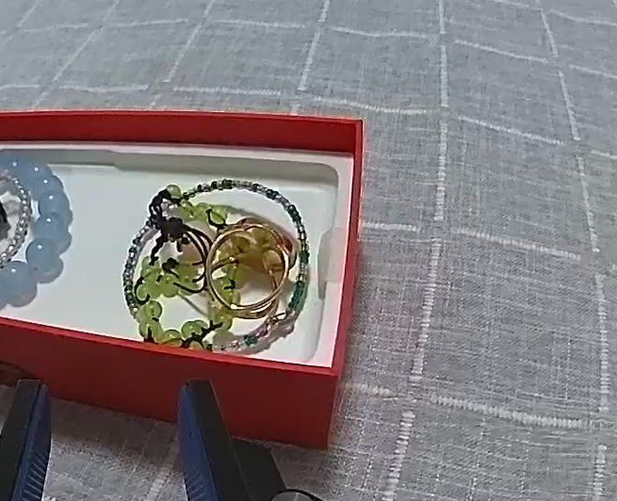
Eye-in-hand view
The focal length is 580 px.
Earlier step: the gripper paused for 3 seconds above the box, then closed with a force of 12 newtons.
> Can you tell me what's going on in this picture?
A robot gripper is near an open red box with a white inside that holds beaded bracelets and gold-coloured rings, set on a grey cloth with white lines.
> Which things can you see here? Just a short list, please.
Box, beaded bracelets, gold-coloured rings, cloth, gripper jaws
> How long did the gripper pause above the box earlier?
It paused for 3 seconds.
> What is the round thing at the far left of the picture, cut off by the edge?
Pale blue beaded bracelet
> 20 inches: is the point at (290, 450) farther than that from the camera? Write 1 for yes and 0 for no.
0
